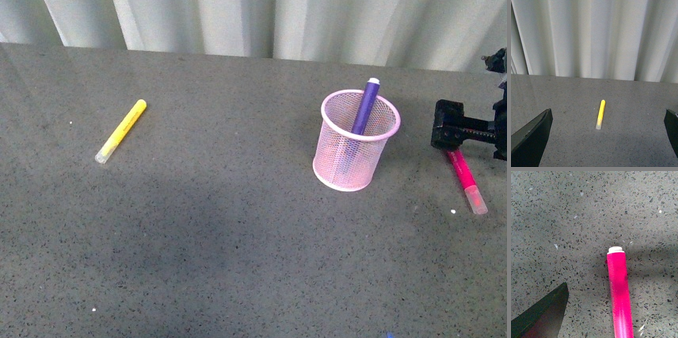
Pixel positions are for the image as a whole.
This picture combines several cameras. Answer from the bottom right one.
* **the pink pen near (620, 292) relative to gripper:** 0.1 cm to the left, then 0.9 cm down, then 0.3 cm forward
